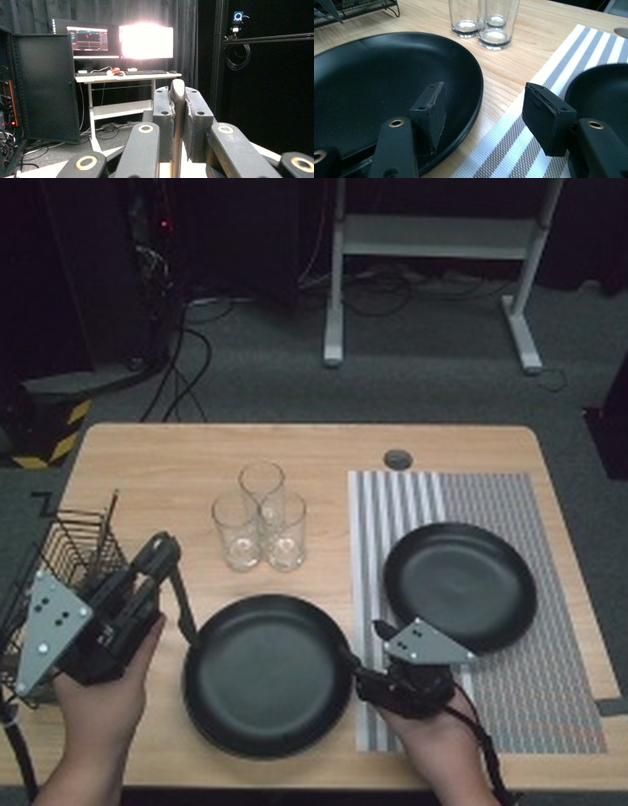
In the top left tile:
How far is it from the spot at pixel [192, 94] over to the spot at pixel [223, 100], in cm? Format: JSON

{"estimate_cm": 172}

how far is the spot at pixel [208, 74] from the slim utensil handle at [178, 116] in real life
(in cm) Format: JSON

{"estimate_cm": 160}

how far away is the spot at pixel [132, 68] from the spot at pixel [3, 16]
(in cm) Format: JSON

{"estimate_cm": 123}

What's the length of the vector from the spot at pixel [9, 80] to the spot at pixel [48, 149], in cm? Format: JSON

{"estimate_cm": 74}

